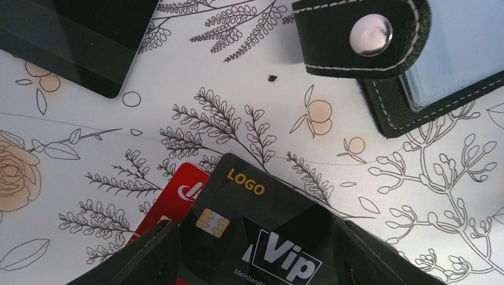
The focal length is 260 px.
- If the image were flipped horizontally, which would be further left, the black VIP card at (x=256, y=228) or the red VIP card at (x=170, y=208)?
- The black VIP card.
- Turn this picture through a half turn: is the red VIP card at (x=170, y=208) then on the left or right of it?
- Right.
- Which direction, right or left, would a camera pan that heads away from the card holder at (x=415, y=47)?
- Left.
